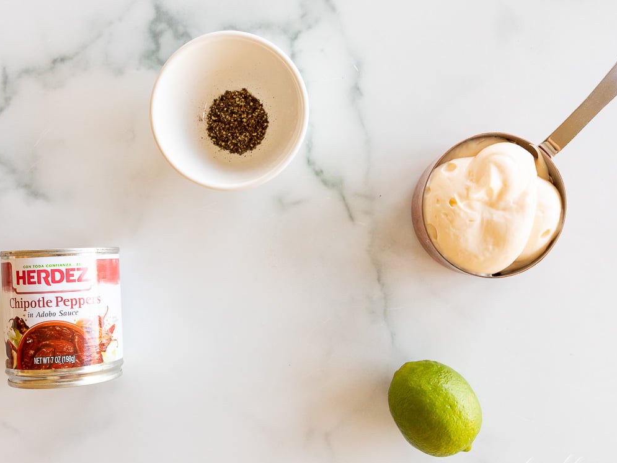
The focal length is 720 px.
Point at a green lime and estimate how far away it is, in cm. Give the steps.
Position in the image: (435, 408)
Opposite edges: (401, 366), (469, 449)
Span in the image = sqrt((469 - 401)^2 + (449 - 366)^2) = 107 px
Real span ≈ 6.1 cm
Depth = focal length * real span / span in the image = 720 * 6.1 / 107 = 41.0 cm
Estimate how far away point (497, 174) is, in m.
0.399
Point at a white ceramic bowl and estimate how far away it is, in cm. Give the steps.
Position in the image: (211, 82)
Opposite edges: (174, 167), (281, 51)
Span in the image = sqrt((281 - 174)^2 + (167 - 51)^2) = 158 px
Real span ≈ 9.6 cm
Depth = focal length * real span / span in the image = 720 * 9.6 / 158 = 43.7 cm
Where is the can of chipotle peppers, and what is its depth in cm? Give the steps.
Position in the image: (61, 316)
Opposite edges: (59, 386), (62, 249)
Span in the image = sqrt((62 - 59)^2 + (386 - 249)^2) = 137 px
Real span ≈ 7.6 cm
Depth = focal length * real span / span in the image = 720 * 7.6 / 137 = 39.9 cm
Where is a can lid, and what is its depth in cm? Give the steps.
Position in the image: (57, 252)
Opposite edges: (0, 254), (117, 249)
Span in the image = sqrt((117 - 0)^2 + (254 - 249)^2) = 117 px
Real span ≈ 6.5 cm
Depth = focal length * real span / span in the image = 720 * 6.5 / 117 = 40.0 cm
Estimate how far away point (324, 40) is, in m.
0.458
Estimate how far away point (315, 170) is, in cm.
46.1
